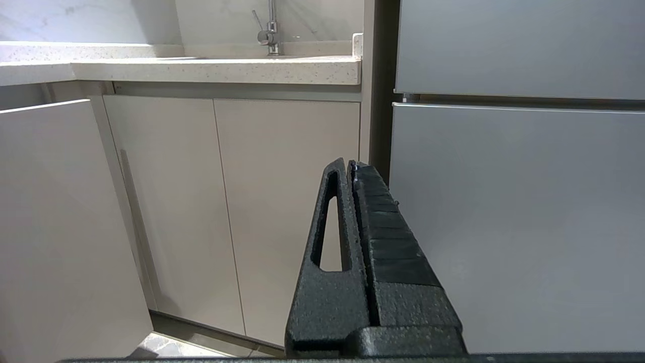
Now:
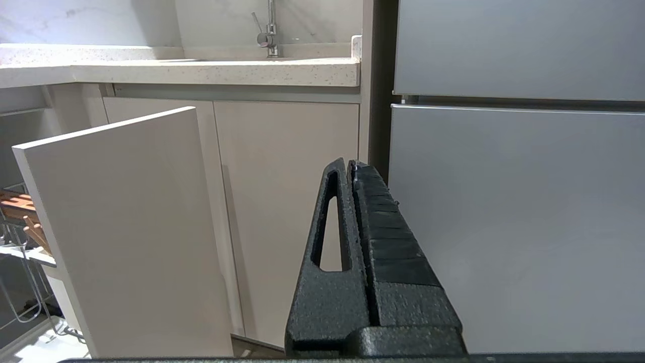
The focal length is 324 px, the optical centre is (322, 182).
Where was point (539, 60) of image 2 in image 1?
[542, 58]
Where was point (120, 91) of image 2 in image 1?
[120, 89]
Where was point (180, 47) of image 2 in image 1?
[180, 45]
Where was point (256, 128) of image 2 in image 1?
[257, 126]
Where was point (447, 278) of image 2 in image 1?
[448, 277]
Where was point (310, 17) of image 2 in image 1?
[310, 15]
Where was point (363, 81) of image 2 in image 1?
[364, 79]
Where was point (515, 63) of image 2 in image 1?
[517, 61]
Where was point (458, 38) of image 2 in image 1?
[460, 36]
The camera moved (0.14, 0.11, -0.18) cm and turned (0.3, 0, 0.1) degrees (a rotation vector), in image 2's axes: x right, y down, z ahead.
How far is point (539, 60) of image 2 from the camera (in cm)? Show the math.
Match in image 1: (542, 58)
Lens distortion: small
Corrected for the turn = (542, 58) rotated by (-0.3, 0, -0.1) degrees = (541, 60)
Disparity in x = 541 - 539 = 2 px, too small to triangulate
Depth by eye: about 43.9 cm
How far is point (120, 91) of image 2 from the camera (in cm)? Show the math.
Match in image 1: (120, 89)
Lens distortion: small
Corrected for the turn = (120, 89) rotated by (-0.3, 0, -0.1) degrees = (120, 91)
Disparity in x = 120 - 120 = 0 px, too small to triangulate
Depth by eye: about 72.6 cm
